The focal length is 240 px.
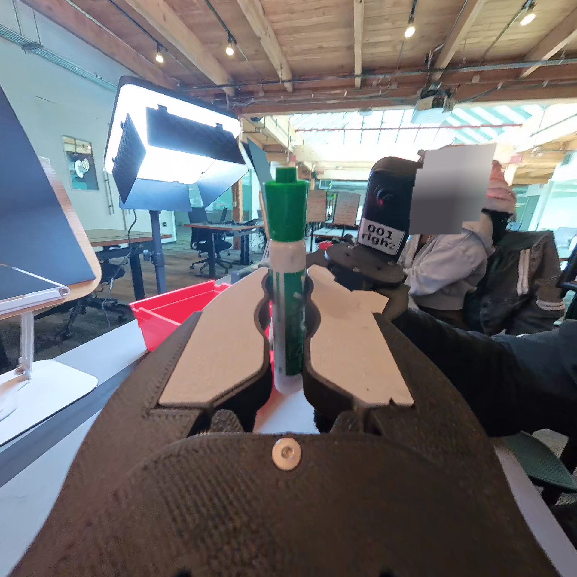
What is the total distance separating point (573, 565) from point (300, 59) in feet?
18.249

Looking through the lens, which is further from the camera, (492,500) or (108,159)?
(108,159)

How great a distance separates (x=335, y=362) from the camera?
0.075m

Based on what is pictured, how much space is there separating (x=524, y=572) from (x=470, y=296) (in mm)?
1207

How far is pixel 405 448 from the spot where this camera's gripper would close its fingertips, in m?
0.105

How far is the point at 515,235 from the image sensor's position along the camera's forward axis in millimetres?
944

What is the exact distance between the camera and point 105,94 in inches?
169.00

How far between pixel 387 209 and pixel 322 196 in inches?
98.85

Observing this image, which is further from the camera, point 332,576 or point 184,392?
point 184,392

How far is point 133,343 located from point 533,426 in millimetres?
685

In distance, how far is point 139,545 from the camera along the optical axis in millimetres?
39

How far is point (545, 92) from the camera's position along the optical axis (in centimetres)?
358.0

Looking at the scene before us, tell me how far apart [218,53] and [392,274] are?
552.0 centimetres

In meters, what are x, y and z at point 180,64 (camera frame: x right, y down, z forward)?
(-1.924, -3.973, 4.299)

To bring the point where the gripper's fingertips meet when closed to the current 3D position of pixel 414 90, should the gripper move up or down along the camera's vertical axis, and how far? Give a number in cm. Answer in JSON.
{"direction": "up", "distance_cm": 330.8}

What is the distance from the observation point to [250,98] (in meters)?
4.802

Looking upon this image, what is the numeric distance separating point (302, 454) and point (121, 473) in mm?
37

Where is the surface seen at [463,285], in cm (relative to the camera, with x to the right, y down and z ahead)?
(69.9, -1.4, 96.5)

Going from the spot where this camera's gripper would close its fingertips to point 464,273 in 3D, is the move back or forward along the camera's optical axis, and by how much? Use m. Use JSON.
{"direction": "forward", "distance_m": 0.763}

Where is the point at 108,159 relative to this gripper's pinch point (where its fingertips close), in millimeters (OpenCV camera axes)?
(-387, -268, 377)

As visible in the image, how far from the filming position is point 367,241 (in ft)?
0.774

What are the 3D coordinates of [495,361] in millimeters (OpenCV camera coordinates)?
(265, 94, 311)

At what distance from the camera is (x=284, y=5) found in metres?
2.994

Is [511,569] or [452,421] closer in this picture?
[511,569]

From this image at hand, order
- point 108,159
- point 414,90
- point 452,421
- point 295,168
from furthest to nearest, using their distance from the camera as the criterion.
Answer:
point 414,90, point 108,159, point 295,168, point 452,421

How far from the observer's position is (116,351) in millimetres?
492

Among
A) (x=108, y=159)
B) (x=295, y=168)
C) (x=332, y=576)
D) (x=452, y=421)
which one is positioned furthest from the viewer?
(x=108, y=159)
